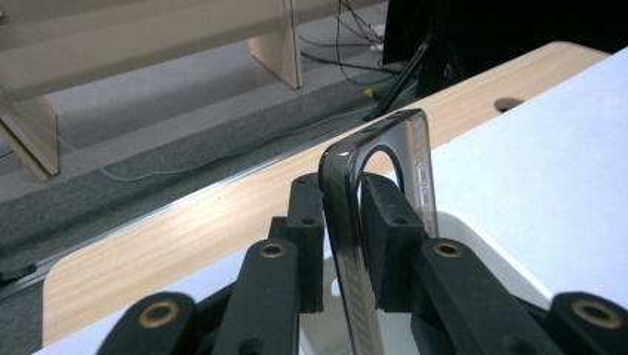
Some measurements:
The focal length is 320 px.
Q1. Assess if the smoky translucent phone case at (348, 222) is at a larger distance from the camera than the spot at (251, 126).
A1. No

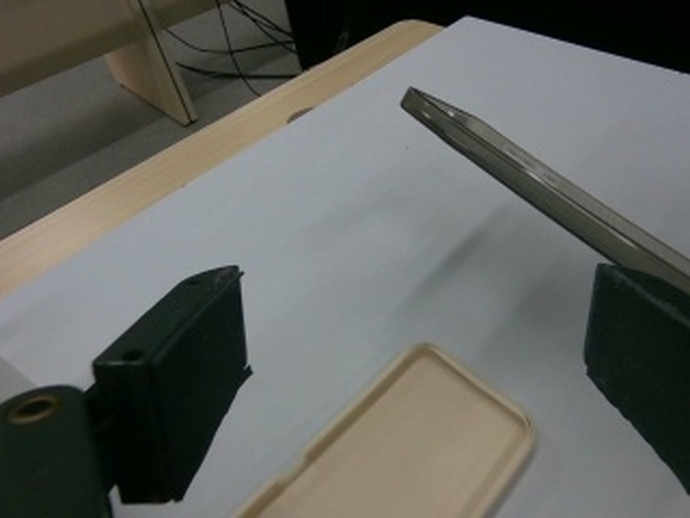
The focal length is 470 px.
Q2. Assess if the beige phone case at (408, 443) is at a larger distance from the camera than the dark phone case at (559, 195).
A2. Yes

